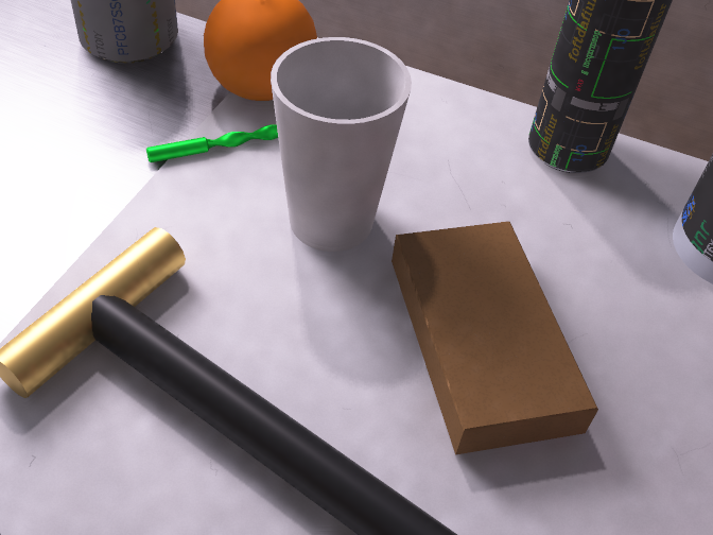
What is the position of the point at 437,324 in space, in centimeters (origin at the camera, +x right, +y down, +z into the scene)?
(4.1, 2.9, 42.2)

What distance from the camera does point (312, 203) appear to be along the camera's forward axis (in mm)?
449

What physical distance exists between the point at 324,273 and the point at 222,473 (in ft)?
0.44

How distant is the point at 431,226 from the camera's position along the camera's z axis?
500mm

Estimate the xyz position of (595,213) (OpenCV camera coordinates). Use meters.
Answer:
(0.148, -0.033, 0.517)

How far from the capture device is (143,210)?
19.37 inches

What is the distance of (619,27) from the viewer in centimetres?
45.4

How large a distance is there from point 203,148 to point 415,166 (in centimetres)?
13.6

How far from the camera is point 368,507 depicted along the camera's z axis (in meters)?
0.35

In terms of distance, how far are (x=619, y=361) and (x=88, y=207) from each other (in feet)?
1.04

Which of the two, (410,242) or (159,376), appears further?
(410,242)

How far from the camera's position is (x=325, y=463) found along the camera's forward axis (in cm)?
36.6

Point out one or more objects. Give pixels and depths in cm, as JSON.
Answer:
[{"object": "box", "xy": [489, 339], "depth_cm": 41.8}, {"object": "hammer", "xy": [201, 387], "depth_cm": 38.8}, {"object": "cup", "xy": [334, 150], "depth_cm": 41.1}]

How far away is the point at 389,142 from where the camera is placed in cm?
42.6

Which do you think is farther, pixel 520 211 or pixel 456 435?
pixel 520 211

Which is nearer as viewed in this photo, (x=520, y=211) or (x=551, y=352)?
(x=551, y=352)

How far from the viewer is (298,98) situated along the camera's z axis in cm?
45.2

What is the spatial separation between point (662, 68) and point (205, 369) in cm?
67.2
